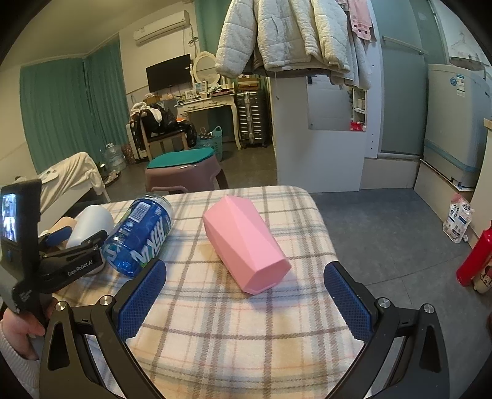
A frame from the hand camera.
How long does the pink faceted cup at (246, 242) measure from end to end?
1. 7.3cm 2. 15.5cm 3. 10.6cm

3

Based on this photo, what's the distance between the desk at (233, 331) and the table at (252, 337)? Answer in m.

0.019m.

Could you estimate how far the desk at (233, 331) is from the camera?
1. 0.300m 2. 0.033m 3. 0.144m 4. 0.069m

3

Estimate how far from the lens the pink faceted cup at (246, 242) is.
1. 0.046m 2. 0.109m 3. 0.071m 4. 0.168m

4

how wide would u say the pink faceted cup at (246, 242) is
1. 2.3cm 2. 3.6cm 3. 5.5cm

3

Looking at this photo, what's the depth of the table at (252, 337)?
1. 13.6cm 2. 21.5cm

1

